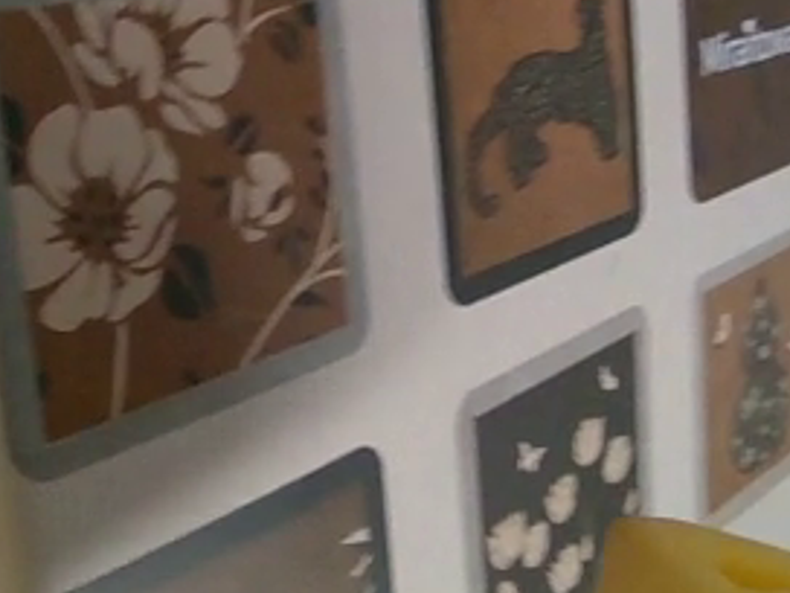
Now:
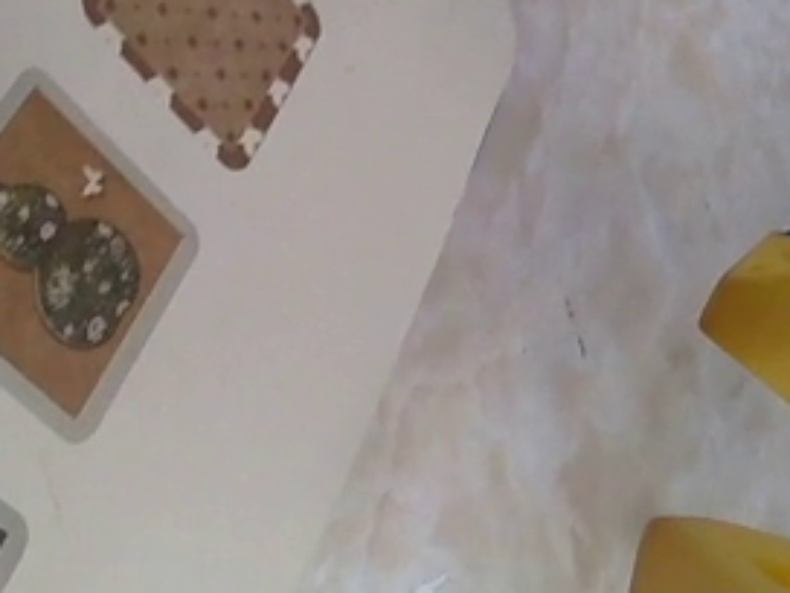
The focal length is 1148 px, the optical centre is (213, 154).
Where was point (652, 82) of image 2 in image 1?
out of view
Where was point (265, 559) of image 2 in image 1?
out of view
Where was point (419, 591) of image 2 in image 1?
out of view
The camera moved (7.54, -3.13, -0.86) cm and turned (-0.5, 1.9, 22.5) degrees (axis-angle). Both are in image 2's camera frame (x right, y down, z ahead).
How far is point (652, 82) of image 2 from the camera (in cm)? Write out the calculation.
Same point in image 1: out of view, so can't triangulate
Depth by eye ≈ 46.1 cm
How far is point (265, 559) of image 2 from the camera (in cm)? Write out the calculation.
Same point in image 1: out of view, so can't triangulate
Depth by eye ≈ 17.3 cm
